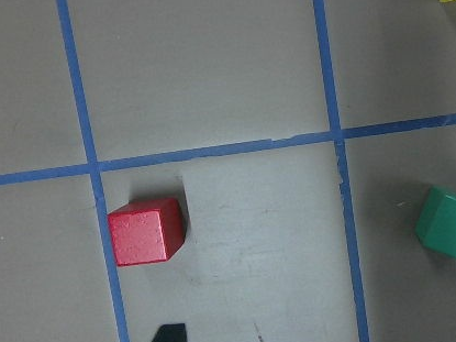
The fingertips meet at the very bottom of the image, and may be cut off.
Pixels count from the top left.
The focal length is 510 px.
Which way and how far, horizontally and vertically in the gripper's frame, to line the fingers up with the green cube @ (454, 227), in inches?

4.9 inches right, then 1.7 inches down

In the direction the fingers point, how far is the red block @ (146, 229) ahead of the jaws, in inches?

About 11.5 inches

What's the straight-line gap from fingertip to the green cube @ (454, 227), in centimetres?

About 31.5 centimetres

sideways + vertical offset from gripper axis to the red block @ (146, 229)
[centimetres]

15.0 centimetres left, then 4.5 centimetres down

